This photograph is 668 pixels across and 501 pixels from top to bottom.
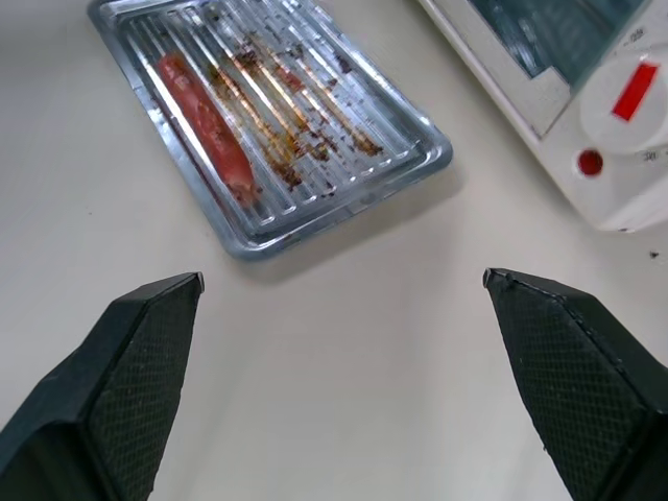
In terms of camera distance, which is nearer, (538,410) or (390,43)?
(538,410)

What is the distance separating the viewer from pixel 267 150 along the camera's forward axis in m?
0.229

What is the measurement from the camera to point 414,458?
0.524 feet

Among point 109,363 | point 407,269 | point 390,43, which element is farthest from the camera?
point 390,43

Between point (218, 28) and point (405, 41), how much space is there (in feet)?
0.427

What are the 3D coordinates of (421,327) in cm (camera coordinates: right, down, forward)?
(4.3, 3.6, 18.9)

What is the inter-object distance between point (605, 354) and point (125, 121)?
0.260m

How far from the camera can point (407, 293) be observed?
0.198m

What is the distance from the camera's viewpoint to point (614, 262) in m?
0.215

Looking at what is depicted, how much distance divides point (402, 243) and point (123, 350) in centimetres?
16.5

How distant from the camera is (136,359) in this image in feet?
0.221

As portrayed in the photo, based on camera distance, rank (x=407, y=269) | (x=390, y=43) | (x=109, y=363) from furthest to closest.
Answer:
(x=390, y=43) > (x=407, y=269) > (x=109, y=363)

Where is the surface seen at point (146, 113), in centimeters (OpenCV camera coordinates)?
(-10.3, -7.8, 23.1)

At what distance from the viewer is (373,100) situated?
25.2 cm

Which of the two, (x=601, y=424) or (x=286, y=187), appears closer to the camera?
(x=601, y=424)

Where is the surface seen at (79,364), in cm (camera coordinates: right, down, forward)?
(-3.8, 1.7, 6.2)

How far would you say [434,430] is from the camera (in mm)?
165

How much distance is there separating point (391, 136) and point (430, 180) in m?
0.035

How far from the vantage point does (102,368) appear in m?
0.061

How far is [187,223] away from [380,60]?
6.88 inches

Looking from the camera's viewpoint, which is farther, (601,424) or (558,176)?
(558,176)

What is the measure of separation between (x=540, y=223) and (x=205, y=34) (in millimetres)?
240

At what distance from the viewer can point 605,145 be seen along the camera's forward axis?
0.176m
